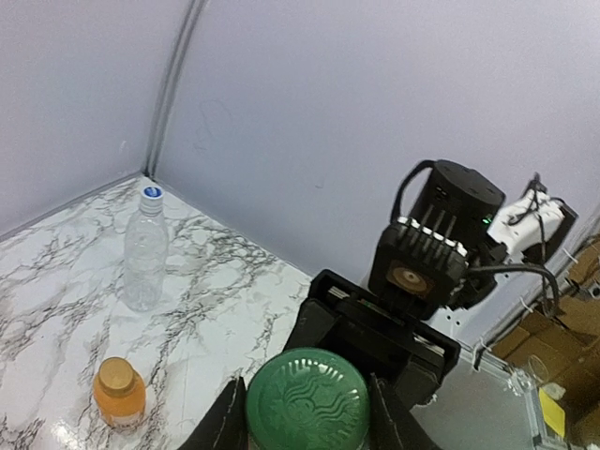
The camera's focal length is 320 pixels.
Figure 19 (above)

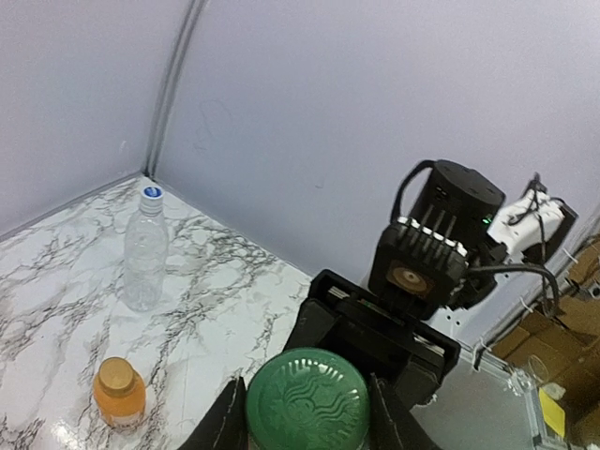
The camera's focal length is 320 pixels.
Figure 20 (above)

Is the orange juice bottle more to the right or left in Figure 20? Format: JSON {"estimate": "left"}
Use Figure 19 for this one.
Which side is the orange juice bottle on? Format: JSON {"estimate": "left"}
